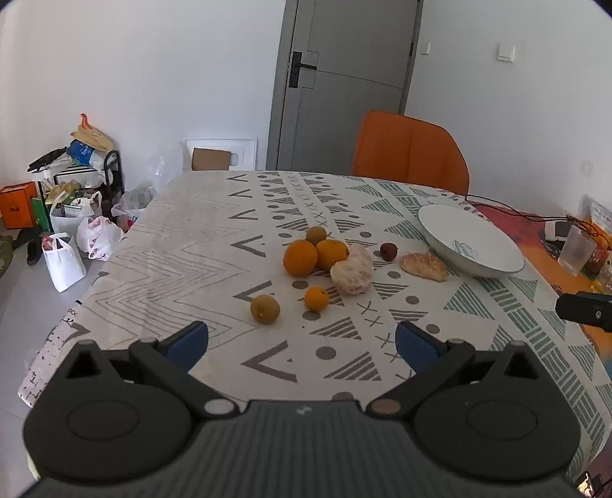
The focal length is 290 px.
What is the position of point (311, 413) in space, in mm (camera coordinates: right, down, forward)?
(2, 35, 57)

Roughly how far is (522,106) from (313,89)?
3.920ft

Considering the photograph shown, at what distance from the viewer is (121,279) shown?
27.3 centimetres

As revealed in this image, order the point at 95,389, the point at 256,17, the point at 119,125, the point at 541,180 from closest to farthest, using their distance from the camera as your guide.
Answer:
the point at 95,389
the point at 541,180
the point at 256,17
the point at 119,125

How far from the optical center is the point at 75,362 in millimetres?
64

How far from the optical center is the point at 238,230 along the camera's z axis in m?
0.382

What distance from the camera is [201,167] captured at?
162.8 centimetres

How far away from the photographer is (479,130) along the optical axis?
3.532ft

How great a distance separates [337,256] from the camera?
328mm

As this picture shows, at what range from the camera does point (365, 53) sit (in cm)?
143.3

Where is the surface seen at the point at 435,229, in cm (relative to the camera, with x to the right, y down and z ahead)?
(22.5, -4.7, 45.3)

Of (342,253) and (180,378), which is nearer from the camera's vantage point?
(180,378)

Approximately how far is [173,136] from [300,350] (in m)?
1.733

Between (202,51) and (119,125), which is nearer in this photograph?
(202,51)

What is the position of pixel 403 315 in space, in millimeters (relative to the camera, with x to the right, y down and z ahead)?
(108, 64, 295)

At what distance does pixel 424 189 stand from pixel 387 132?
303 millimetres

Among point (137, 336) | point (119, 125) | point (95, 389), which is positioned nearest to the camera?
point (95, 389)

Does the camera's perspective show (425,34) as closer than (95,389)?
No

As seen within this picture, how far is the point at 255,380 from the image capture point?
20.9 cm

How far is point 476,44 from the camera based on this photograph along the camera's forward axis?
3.058 feet

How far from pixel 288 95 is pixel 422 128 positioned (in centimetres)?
96.4

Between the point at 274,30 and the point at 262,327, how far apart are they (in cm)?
172.6

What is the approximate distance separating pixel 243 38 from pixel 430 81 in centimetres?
113.8
